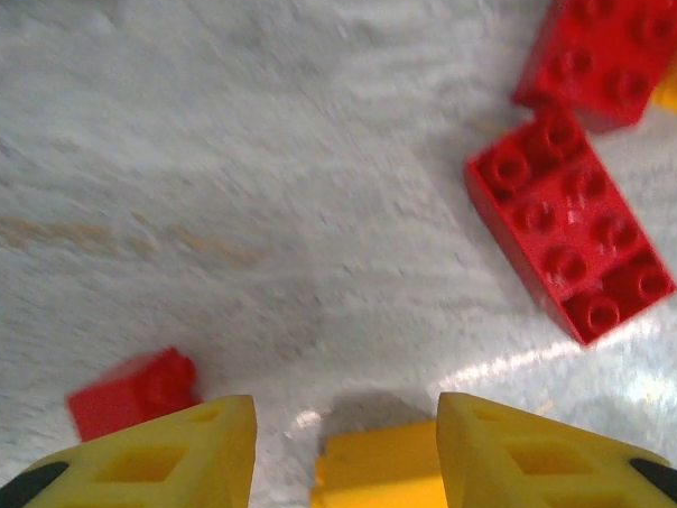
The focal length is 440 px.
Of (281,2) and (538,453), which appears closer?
(538,453)

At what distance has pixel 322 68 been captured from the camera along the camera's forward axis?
0.456 feet

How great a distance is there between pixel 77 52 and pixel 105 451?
0.130m

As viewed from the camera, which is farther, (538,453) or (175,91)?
(175,91)

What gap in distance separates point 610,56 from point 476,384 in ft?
0.342

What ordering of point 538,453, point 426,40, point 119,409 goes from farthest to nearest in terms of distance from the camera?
point 426,40
point 119,409
point 538,453

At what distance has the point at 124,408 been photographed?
117mm

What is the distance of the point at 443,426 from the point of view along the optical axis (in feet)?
0.292

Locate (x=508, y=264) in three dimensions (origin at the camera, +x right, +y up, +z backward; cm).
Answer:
(5.5, -0.3, -14.2)

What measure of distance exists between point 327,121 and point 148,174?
61 millimetres

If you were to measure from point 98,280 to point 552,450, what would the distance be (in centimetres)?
13.9

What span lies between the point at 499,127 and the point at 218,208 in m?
0.094

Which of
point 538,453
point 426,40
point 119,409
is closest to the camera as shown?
point 538,453

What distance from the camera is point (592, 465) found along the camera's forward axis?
62 mm

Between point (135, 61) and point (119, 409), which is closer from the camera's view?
point (119, 409)

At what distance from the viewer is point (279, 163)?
0.141 m

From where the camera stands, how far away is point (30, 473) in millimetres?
62

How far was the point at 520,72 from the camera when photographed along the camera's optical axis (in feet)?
0.450

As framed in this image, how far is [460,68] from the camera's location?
138 millimetres

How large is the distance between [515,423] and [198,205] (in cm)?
11.1

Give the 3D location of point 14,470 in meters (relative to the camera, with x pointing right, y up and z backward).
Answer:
(-0.113, -0.075, -0.152)

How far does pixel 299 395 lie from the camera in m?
0.147

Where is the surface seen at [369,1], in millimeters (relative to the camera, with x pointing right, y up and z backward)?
(10, 79, -137)
